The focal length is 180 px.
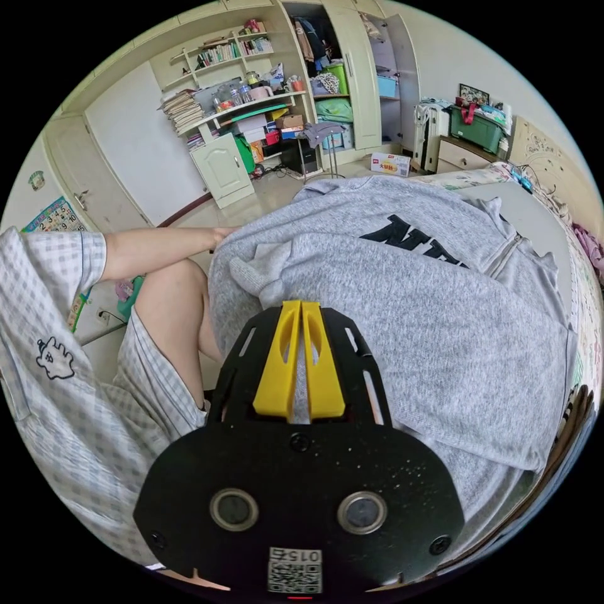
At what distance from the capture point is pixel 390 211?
275mm

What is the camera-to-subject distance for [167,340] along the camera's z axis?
266 millimetres

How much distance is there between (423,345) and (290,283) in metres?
0.17

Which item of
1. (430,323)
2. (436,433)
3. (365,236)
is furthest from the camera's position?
(365,236)

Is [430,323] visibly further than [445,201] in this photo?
No

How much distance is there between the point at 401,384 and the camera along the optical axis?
14.4 cm

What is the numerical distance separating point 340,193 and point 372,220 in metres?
0.12

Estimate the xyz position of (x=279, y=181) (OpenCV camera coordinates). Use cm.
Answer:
(-25.0, -141.0, 169.2)

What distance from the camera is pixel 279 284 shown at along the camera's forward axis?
0.21 metres

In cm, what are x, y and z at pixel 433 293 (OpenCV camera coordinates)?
(15.6, -1.7, 17.7)

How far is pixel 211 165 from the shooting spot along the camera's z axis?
124.1 centimetres

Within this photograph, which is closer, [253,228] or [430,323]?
[430,323]

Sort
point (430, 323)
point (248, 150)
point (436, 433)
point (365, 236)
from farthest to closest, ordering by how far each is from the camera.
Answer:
point (248, 150) > point (365, 236) > point (430, 323) > point (436, 433)

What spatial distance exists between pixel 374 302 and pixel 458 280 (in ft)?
0.41

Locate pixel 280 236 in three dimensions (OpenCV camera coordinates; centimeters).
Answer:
(-3.5, -11.5, 27.3)

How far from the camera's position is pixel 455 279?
176 millimetres

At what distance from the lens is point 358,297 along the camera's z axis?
191 mm

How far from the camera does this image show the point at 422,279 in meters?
0.19

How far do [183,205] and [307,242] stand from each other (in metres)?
2.64

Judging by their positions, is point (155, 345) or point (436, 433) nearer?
point (436, 433)

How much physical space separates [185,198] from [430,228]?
2714 mm

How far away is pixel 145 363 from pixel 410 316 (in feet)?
1.35

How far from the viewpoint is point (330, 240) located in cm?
23.6
